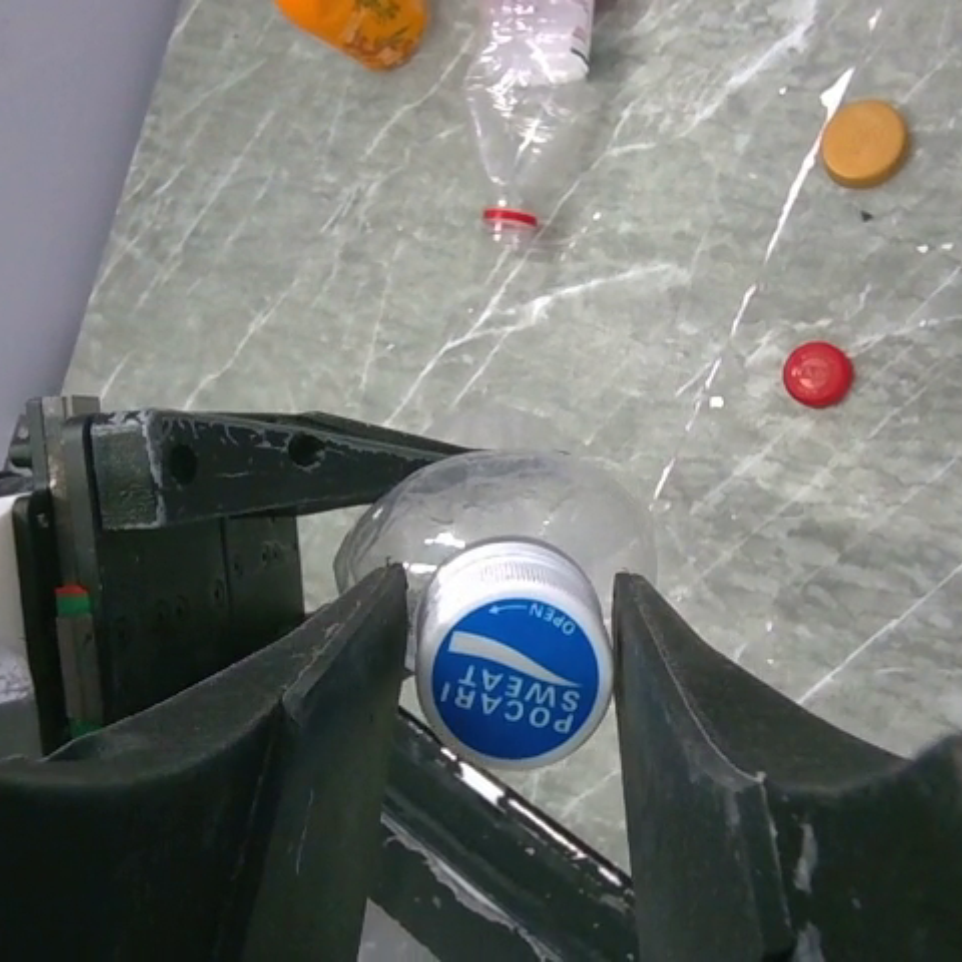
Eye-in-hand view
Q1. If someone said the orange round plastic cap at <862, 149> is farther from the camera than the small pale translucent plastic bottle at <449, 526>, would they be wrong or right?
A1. right

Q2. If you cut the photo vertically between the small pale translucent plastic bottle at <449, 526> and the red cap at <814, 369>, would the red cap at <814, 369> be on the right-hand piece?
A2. yes

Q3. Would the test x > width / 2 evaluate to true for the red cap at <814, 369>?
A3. yes

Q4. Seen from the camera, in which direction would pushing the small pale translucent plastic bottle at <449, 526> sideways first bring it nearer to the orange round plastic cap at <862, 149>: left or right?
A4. right

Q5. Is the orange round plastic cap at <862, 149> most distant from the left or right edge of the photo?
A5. left

